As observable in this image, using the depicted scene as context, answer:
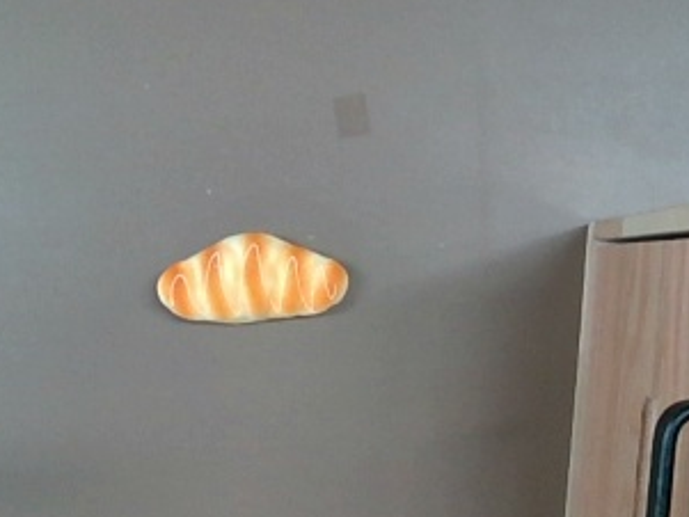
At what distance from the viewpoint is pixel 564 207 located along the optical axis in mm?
663

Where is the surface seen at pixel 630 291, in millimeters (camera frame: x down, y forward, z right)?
(22, 562, 181)

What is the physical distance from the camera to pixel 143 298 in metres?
0.66

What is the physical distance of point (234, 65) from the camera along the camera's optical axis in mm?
661

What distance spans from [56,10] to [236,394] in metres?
0.31

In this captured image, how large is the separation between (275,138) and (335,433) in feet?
0.73

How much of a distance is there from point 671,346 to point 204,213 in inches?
13.46

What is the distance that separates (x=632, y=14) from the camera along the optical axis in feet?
2.18

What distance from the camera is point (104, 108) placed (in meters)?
0.66

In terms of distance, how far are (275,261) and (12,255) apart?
0.655ft

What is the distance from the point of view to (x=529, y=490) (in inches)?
25.93

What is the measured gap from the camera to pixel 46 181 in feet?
2.16

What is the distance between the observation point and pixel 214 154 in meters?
0.66

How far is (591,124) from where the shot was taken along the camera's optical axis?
66.4cm

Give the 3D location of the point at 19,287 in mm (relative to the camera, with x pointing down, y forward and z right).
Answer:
(22, 657, -241)

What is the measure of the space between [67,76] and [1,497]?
1.043ft

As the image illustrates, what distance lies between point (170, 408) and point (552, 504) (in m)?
0.30

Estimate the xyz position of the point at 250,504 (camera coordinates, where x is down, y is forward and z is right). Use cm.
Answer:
(18.5, 65.6, -7.1)
